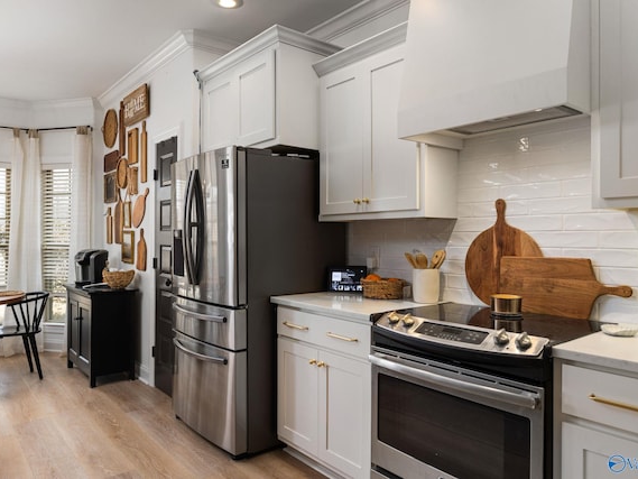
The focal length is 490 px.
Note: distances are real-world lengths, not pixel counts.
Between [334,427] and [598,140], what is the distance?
67.2 inches

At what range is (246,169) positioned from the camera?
274 cm

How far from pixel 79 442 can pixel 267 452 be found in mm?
1177

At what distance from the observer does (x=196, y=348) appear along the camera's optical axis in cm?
300

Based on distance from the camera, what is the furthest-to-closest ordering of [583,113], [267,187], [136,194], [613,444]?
1. [136,194]
2. [267,187]
3. [583,113]
4. [613,444]

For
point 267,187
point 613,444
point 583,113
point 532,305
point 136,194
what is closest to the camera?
point 613,444

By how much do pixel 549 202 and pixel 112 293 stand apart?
140 inches

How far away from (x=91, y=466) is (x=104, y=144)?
3.71 m

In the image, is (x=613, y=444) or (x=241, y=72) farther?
(x=241, y=72)

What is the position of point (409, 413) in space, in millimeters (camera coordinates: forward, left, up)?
(2019, -373, -713)

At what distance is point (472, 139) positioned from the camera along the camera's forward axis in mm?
2530

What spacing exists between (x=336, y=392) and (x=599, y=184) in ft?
4.80

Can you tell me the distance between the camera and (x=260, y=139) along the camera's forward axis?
3022 millimetres

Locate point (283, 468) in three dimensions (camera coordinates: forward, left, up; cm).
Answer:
(267, 19, -124)

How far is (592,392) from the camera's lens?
4.91 feet

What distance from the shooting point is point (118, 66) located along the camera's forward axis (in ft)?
14.6

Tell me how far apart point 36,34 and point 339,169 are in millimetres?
2682

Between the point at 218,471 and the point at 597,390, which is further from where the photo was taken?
the point at 218,471

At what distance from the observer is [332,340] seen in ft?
7.94

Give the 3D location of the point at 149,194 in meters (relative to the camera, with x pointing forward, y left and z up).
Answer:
(4.31, 1.49, 0.39)

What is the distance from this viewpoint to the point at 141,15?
340 centimetres

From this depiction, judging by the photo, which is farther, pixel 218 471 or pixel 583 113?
pixel 218 471

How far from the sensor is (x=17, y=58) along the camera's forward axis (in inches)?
167
